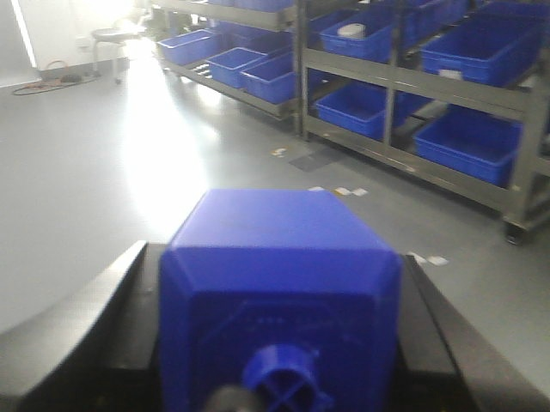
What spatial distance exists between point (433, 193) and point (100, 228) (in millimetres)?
1559

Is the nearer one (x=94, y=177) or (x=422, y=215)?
(x=422, y=215)

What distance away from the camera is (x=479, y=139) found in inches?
80.28

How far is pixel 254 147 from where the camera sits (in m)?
2.634

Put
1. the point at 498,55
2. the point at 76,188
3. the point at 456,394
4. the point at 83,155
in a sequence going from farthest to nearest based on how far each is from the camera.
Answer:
1. the point at 83,155
2. the point at 76,188
3. the point at 498,55
4. the point at 456,394

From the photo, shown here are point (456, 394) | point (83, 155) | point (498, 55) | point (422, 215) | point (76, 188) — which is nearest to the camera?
point (456, 394)

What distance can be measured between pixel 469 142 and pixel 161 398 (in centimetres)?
225.6

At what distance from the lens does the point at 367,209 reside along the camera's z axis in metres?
1.977

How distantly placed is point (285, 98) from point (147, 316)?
2673 mm

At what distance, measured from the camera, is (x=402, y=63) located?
6.493 ft

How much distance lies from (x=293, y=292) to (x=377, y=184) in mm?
2167

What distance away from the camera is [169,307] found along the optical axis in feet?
0.239

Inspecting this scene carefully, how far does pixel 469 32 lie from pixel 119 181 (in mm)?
1881

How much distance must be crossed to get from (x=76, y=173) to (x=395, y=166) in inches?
68.63

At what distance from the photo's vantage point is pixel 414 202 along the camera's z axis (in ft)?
6.555

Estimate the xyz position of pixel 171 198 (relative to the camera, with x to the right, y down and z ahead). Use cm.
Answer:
(-46.9, 6.2, 213.8)

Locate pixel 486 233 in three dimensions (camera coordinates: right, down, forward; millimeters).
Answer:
(911, 196, 1773)

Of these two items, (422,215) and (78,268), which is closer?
(78,268)

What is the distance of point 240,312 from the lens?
0.070 meters

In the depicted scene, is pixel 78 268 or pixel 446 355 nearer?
pixel 446 355

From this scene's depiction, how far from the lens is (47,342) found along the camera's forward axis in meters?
0.070

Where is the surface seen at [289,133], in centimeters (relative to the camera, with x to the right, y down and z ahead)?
(15.7, -34.8, 279.9)

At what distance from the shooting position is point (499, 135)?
1.957 meters
